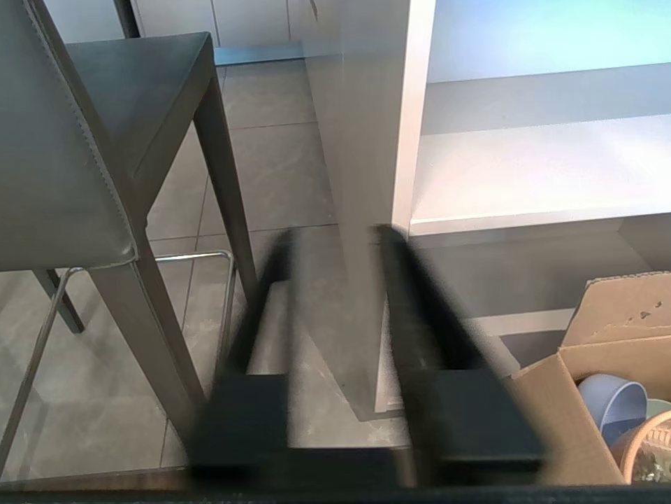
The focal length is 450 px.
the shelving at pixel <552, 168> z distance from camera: 49.7cm
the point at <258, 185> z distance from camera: 127.4cm
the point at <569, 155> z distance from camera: 51.7cm
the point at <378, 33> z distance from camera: 40.7cm
